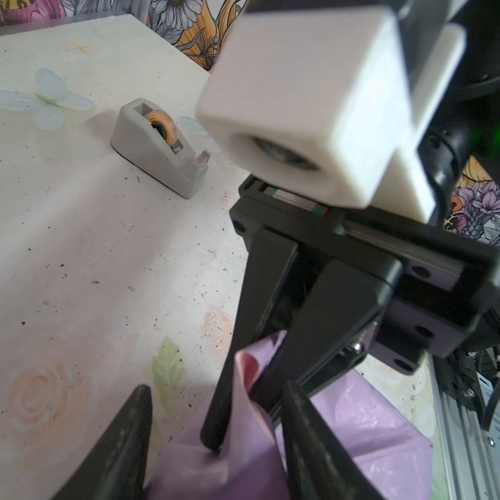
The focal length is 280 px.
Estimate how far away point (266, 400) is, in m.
0.098
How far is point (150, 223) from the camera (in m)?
0.310
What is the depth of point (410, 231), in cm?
9.7
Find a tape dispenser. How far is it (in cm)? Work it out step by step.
Position in the image: (159, 147)
Opposite edges: (144, 171), (177, 123)
Size in the image = √((177 − 144)² + (171 − 123)²) = 58 px
Physical size ≈ 6.6 cm
Depth = focal length × physical size / size in the image = 280 × 6.6 / 58 = 31.9 cm
